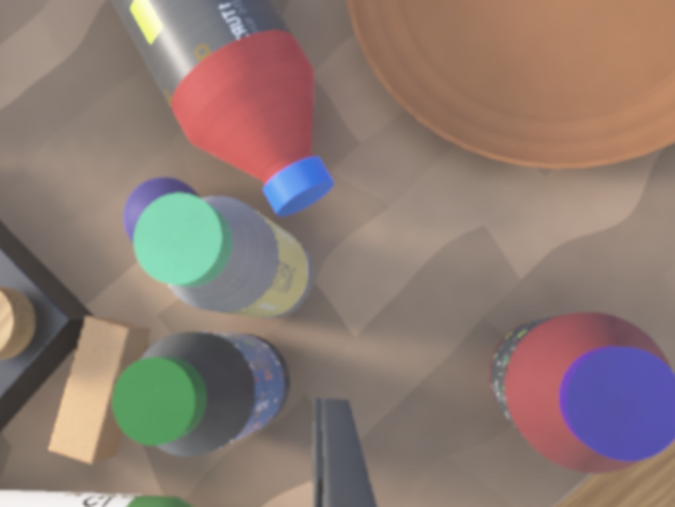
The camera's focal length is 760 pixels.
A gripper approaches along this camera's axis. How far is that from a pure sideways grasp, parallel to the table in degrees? 80
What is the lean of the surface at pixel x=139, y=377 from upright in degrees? 90
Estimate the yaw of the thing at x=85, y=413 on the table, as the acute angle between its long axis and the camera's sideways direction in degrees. 75
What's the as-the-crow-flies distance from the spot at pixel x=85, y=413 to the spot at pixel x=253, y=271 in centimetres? 14
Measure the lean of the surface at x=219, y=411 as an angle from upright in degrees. 25
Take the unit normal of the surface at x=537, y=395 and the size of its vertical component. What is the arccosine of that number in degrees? 67
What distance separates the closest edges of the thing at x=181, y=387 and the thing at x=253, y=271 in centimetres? 1
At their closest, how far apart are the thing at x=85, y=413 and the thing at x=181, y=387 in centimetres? 3
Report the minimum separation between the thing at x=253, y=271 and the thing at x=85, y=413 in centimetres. 5
